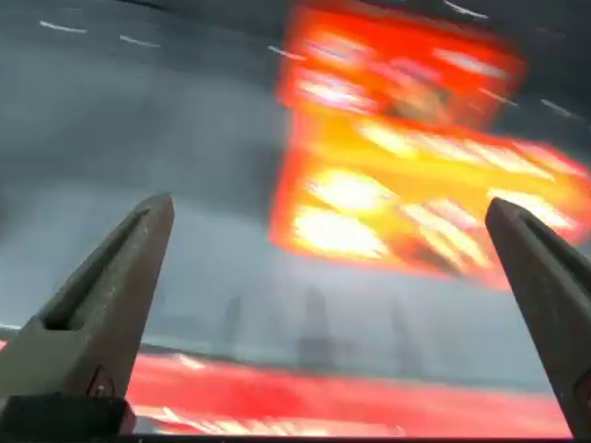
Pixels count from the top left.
Query: Let me know the depth of point (278, 272).
a: 143.0 centimeters b: 66.3 centimeters c: 14.2 centimeters d: 30.7 centimeters
Result: d
Query: Could you estimate how far point (400, 308) is from the camera?
a: 96.3 centimeters b: 54.0 centimeters c: 16.9 centimeters d: 30.2 centimeters
Result: d
Query: Calculate the distance from point (417, 366) to point (400, 308).
a: 4.3 centimeters b: 0.6 centimeters c: 1.2 centimeters d: 2.3 centimeters
Result: a
Query: is the camera less than 50 centimeters away from point (359, 70)
a: No b: Yes
Result: b
Query: Okay, how far behind point (417, 366) does point (566, 124) sit?
a: 45.3 centimeters b: 22.3 centimeters
Result: b
